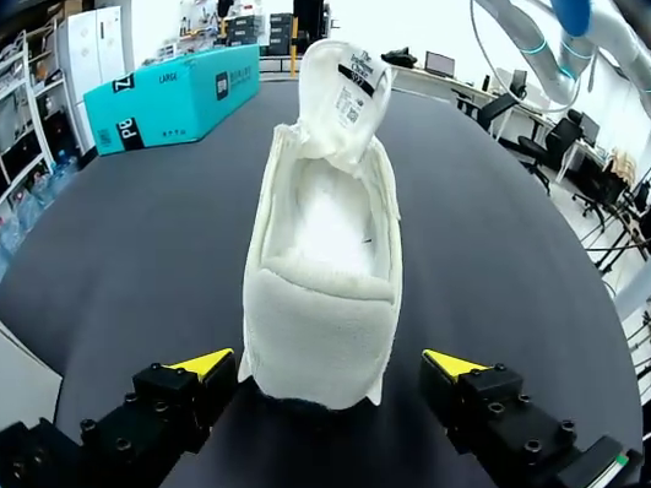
how about the spot at pixel (426, 135), is it farther than 70 centimetres from the camera
True or false?
false

The spot at pixel (411, 294) is how far from the camera? Answer in cm. Just the number.
20.2

Need depth of the spot at pixel (402, 418) from the camera. Answer in cm. Just the number.
13.3

Checking: how far is the spot at pixel (359, 126) from my camera right now? Answer in cm. Just the number.
14.6

How much is the distance from the spot at pixel (380, 102) to the spot at pixel (426, 135)? Answer in cm. Just the number.
41.1

Can you tell how far the spot at pixel (233, 50) is from the camera? Answer in cm. Just the number.
42.2

